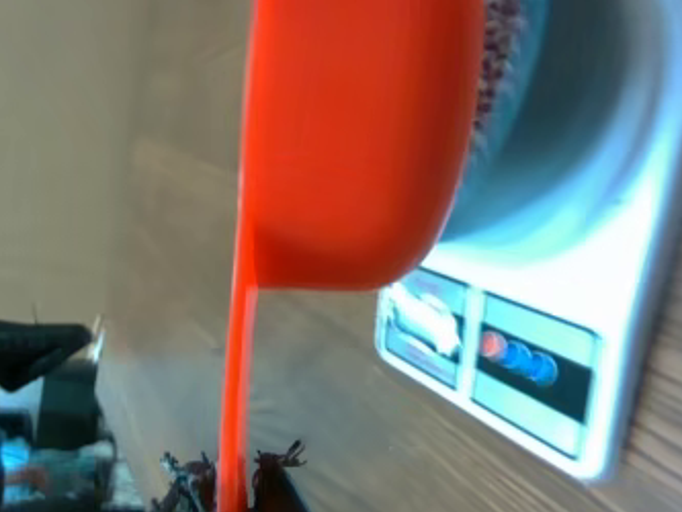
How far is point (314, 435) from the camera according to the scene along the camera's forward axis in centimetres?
47.5

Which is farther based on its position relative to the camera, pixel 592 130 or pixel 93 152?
pixel 93 152

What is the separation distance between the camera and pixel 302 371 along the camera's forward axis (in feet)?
1.64

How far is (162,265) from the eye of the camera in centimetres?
81.1

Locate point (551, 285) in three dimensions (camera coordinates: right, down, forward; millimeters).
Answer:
(86, 12, 290)

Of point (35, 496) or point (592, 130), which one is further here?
point (35, 496)

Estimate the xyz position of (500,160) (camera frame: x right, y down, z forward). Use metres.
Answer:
(0.050, -0.030, 0.219)

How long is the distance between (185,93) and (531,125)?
0.66m

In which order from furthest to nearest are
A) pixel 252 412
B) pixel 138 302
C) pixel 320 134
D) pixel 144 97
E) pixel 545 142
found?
1. pixel 144 97
2. pixel 138 302
3. pixel 252 412
4. pixel 545 142
5. pixel 320 134

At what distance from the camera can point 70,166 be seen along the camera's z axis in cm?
97.4

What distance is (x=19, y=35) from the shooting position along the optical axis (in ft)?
2.87

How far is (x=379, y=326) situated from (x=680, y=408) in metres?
0.17

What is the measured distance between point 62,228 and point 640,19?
0.92m

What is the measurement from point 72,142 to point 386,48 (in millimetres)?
978

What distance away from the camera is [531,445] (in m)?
0.30

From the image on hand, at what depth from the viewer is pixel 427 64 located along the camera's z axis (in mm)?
93

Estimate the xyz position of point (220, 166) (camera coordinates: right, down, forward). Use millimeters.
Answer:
(-127, -93, 681)

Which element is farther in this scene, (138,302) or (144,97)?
(144,97)

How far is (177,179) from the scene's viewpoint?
797 millimetres

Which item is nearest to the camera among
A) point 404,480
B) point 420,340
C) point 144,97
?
point 420,340

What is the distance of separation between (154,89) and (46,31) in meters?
0.17

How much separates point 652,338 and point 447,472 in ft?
0.44

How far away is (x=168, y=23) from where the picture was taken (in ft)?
2.97
